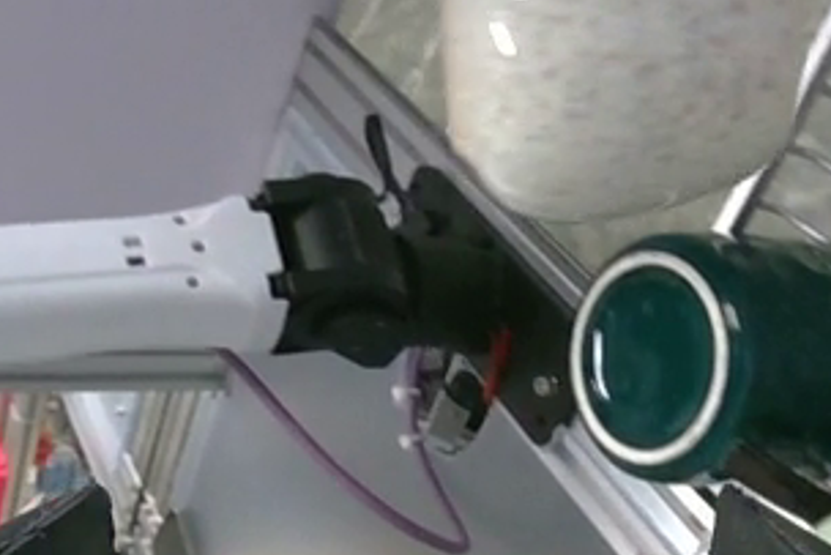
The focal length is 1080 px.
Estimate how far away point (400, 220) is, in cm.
67.2
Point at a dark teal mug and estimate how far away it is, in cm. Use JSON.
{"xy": [712, 345], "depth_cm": 32.7}
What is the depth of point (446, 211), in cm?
64.2
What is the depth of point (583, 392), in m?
0.371
